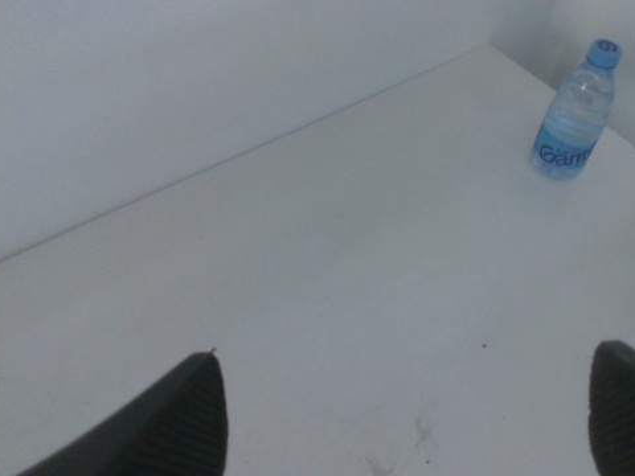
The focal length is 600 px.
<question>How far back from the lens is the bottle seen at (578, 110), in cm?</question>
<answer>About 61.9 cm.</answer>
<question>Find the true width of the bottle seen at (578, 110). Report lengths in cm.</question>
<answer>About 5.6 cm.</answer>
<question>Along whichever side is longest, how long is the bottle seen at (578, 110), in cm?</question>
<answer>About 16.2 cm.</answer>
